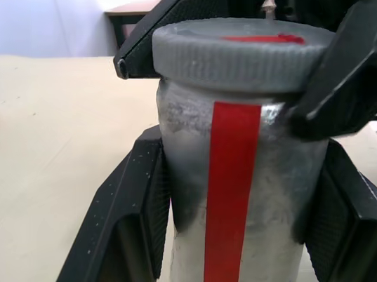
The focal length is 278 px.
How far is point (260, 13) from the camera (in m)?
0.113
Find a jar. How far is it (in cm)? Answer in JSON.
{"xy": [232, 177], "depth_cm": 6.1}
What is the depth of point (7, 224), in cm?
23.7
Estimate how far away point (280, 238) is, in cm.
7.0
